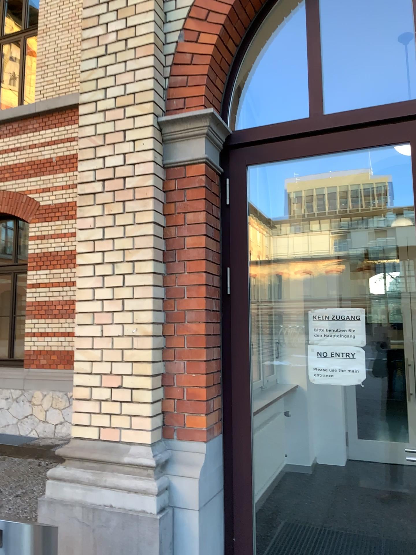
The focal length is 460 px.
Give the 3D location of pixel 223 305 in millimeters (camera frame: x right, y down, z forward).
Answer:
(93, 197, 2650)

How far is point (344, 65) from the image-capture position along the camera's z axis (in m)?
4.36

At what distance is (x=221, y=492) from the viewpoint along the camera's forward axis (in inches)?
98.9

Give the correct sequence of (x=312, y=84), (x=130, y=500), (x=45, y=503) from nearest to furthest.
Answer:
(x=130, y=500), (x=45, y=503), (x=312, y=84)

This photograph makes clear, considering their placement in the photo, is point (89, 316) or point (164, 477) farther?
point (89, 316)

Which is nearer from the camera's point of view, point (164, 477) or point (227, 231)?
point (164, 477)

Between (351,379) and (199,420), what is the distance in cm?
86

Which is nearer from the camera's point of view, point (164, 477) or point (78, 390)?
point (164, 477)

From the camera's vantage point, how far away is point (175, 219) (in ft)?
8.66

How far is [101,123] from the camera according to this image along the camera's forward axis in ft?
9.05

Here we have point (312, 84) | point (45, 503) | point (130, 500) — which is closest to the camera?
point (130, 500)

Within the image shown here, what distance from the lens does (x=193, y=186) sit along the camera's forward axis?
106 inches

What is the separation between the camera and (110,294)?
2.60 m

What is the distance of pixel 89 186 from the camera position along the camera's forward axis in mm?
2744

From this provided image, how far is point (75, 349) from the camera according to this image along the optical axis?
266cm

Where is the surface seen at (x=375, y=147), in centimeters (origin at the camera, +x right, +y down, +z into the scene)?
(93, -69, 256)

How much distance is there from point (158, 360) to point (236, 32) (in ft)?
6.65

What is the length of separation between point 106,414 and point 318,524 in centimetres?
240

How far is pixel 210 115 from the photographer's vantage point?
274 centimetres

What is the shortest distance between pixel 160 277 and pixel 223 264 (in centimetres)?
39

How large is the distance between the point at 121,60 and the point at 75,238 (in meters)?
1.10

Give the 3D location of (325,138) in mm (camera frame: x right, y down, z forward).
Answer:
(673, -757, 2623)

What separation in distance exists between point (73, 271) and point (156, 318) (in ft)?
2.02
